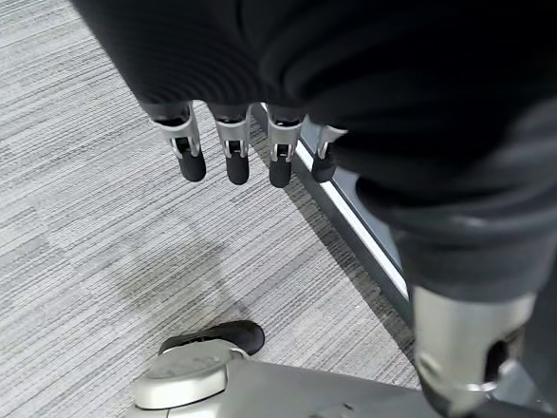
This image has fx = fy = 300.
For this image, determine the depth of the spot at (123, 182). Approx. 0.594 m.
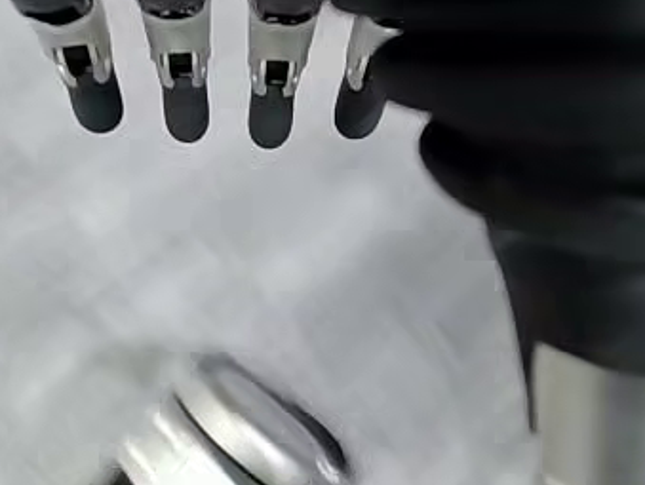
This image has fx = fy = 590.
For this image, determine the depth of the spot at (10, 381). Approx. 0.559 m.
